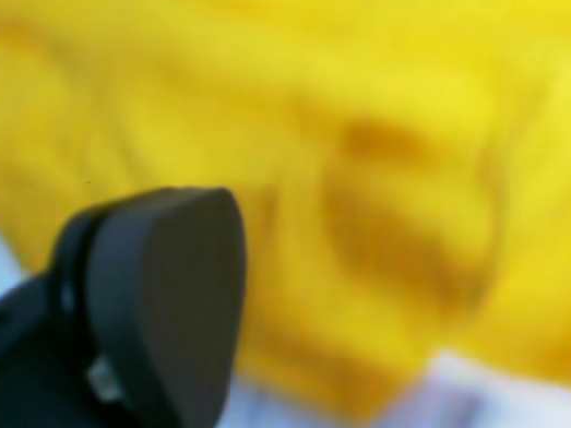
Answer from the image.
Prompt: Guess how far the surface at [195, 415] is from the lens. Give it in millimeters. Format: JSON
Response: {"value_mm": 86}

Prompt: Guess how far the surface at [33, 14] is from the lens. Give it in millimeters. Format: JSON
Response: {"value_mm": 266}

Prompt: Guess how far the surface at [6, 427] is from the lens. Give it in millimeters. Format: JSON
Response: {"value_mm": 68}

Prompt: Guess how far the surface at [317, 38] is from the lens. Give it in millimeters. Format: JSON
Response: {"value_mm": 189}

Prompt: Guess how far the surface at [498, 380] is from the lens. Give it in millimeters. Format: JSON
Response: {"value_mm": 161}

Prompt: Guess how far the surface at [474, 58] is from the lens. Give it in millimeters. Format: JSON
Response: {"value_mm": 160}

